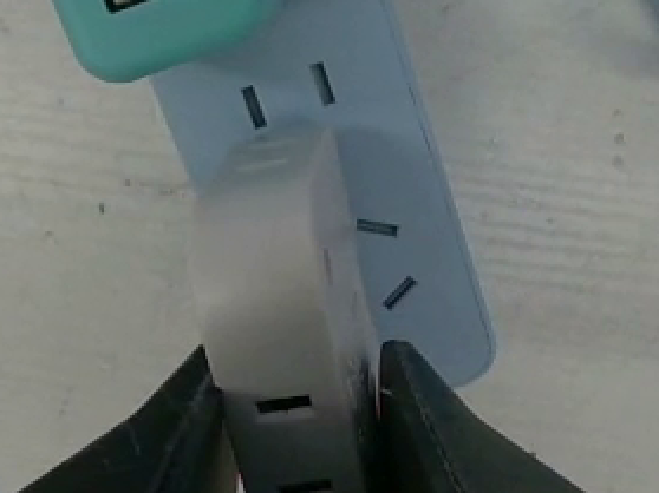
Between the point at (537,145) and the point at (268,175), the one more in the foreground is the point at (268,175).
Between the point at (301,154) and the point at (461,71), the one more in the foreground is the point at (301,154).
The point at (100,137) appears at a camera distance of 0.194 m.
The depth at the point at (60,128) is 0.194 m.
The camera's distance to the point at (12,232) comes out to 0.202 m.
